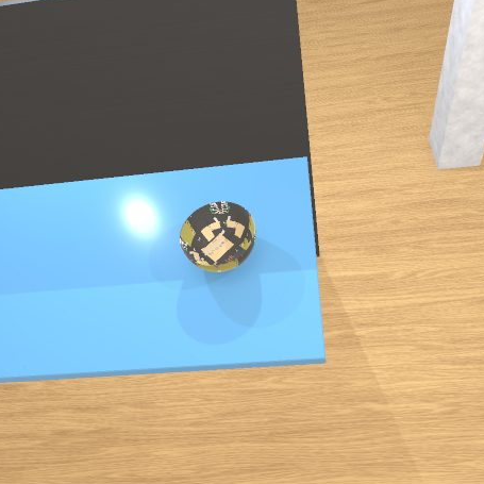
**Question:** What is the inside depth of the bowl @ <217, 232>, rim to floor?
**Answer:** 77 millimetres

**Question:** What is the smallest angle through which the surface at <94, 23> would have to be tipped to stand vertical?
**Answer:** 0°

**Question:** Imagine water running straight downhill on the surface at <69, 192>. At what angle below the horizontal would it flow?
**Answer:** 0°

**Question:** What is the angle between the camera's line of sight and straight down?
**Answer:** 34°

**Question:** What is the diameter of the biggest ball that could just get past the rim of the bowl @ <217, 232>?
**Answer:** 164 millimetres

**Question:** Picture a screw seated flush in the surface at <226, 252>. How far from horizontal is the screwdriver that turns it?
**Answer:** 90°

